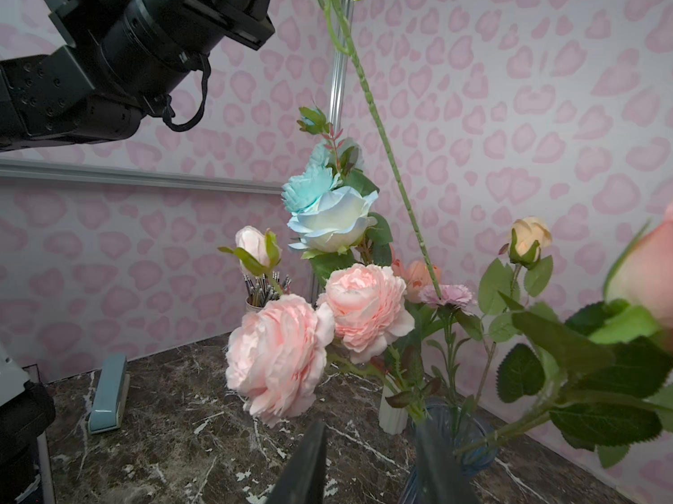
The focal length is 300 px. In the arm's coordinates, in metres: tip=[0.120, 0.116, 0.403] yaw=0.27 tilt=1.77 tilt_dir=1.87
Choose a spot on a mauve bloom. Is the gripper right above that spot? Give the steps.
Mauve bloom: at (448, 295)
Spot straight below the gripper: below the picture
Offset right in the picture ≈ 0.104 m
Offset up in the picture ≈ 0.283 m
Picture right, in the arm's axes = (cos(yaw), sin(yaw)) = (cos(0.27), sin(0.27)) = (0.964, 0.267)
Picture up, in the arm's axes = (-sin(yaw), cos(yaw)) = (-0.267, 0.964)
Move = offset right × picture right + offset up × picture up = 0.104 × (0.964, 0.267) + 0.283 × (-0.267, 0.964) = (0.025, 0.301) m
New position = tip + move = (0.120, 0.116) + (0.025, 0.301) = (0.145, 0.417) m
Distance to move = √(0.025² + 0.301²) = 0.302 m
Lined up (within 0.02 m)? 0.302 ≥ 0.02, so no
